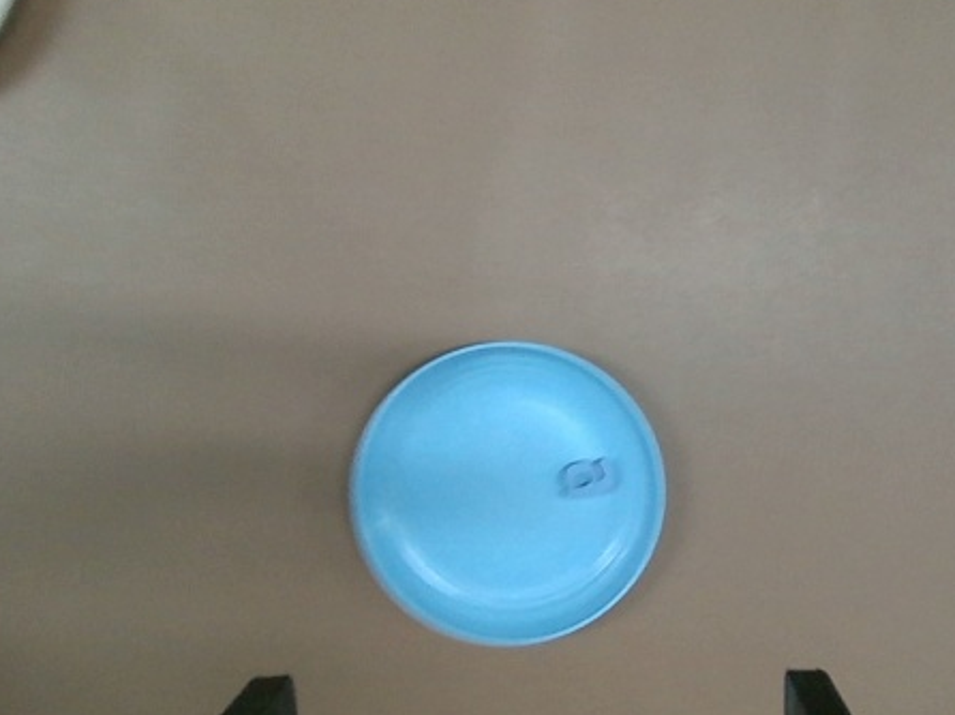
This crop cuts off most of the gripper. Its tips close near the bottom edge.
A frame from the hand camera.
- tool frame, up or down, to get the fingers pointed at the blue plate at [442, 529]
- down
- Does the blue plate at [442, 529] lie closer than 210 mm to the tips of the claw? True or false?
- false
